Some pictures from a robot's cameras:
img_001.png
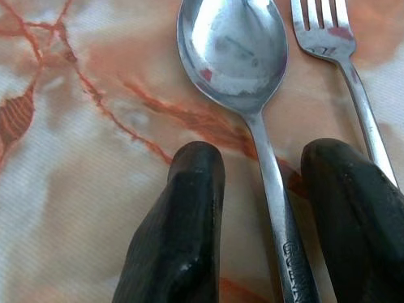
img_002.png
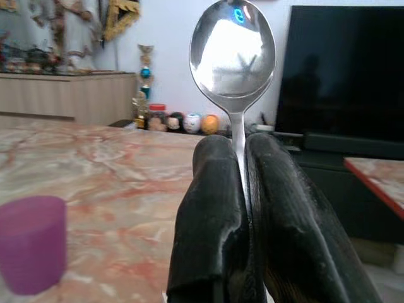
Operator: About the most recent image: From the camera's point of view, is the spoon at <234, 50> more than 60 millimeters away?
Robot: yes
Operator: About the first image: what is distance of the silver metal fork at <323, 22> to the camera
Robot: 135 millimeters
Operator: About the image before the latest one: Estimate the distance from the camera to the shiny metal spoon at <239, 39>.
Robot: 130 millimeters
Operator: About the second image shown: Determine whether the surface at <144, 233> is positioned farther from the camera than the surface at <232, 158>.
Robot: yes
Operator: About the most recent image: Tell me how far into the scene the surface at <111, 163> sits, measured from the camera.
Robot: 605 millimeters
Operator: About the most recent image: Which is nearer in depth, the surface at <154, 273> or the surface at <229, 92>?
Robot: the surface at <229, 92>
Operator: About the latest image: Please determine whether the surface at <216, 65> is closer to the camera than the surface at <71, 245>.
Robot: yes
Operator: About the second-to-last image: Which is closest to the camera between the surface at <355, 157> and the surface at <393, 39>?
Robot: the surface at <355, 157>
